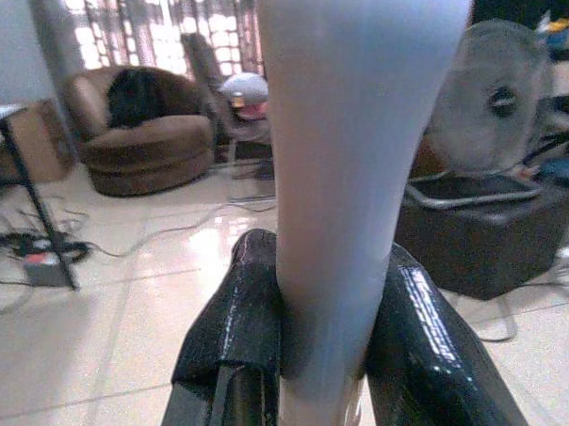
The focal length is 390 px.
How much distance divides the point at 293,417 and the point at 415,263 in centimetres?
4.3

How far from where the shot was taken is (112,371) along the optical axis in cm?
102.4

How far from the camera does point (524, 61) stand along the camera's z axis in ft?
3.52

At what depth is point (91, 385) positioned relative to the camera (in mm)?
993

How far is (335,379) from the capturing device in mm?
75

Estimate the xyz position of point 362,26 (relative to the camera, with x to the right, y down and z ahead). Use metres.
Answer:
(0.013, -0.030, 0.062)

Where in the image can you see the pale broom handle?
(345, 180)

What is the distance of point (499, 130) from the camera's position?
1.09 m

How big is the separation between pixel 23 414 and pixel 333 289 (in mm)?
1187

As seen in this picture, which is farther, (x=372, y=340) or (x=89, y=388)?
(x=89, y=388)

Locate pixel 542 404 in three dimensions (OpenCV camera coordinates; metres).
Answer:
(0.607, 0.453, 0.893)

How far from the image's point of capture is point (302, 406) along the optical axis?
0.267 feet

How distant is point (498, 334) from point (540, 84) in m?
0.72

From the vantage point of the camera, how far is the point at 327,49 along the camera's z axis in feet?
0.22

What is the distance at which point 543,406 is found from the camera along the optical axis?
35.00 inches

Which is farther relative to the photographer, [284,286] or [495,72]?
[495,72]
